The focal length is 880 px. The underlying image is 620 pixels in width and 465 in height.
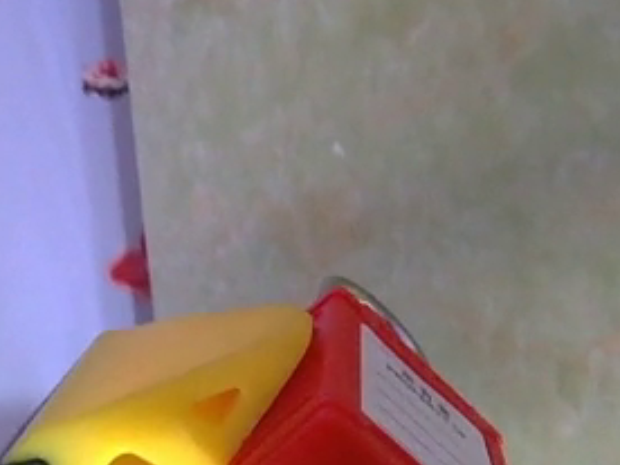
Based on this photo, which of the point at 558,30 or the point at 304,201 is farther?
the point at 304,201

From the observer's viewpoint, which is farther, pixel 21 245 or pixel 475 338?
pixel 21 245

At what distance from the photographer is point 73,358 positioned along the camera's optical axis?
783mm

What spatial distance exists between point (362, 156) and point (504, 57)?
110mm

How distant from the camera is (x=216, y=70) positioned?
57.8 cm

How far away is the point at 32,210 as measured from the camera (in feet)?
2.557

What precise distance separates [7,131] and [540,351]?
22.77 inches

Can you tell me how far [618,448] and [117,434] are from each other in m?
0.243

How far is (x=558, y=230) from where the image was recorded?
1.057 ft

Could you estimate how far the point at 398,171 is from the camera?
40.9 cm

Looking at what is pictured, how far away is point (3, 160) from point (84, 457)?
711mm

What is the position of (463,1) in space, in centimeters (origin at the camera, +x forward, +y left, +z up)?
(36.1, -6.4, 9.5)

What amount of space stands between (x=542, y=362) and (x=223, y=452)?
24.7 centimetres

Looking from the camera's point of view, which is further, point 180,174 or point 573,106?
point 180,174

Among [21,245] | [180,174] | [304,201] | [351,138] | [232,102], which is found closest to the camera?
[351,138]

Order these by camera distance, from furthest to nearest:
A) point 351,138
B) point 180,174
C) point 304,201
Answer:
1. point 180,174
2. point 304,201
3. point 351,138

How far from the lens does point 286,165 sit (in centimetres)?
50.4

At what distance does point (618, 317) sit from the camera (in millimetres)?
299

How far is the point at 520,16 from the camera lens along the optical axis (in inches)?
13.12

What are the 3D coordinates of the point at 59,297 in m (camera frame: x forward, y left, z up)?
(0.781, 0.218, -0.057)

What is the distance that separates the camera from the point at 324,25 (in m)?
0.459

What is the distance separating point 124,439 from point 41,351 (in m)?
0.699

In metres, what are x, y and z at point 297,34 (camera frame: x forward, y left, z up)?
(0.483, 0.006, 0.108)
